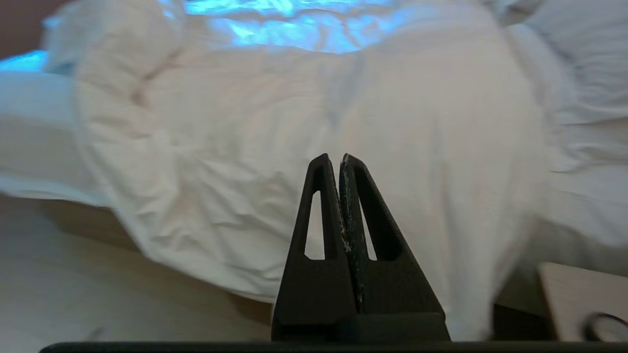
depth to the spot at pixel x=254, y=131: 61 centimeters
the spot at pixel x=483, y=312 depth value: 41 centimeters
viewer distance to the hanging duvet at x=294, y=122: 61 centimeters
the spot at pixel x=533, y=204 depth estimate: 47 centimeters
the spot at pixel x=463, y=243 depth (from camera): 44 centimeters
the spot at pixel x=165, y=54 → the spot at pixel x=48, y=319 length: 86 centimeters
